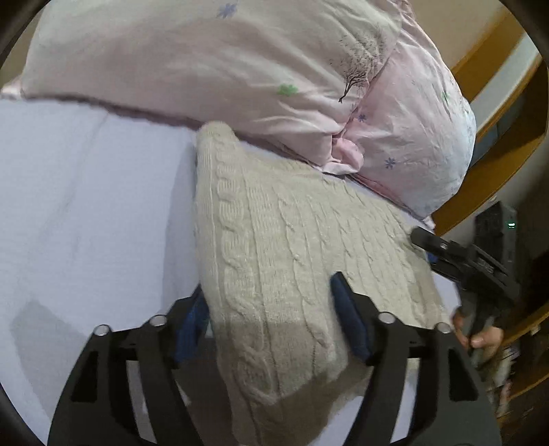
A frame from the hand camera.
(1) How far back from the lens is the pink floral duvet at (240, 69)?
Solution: 166 mm
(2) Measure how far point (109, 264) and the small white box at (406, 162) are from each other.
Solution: No small white box visible
